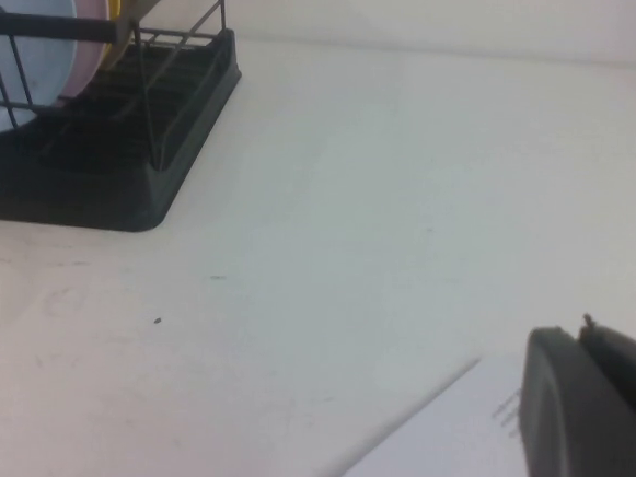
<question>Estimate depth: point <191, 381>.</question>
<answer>12.1 inches</answer>
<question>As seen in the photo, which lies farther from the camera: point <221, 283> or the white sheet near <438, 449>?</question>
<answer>point <221, 283></answer>
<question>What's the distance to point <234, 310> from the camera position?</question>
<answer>13.8 inches</answer>
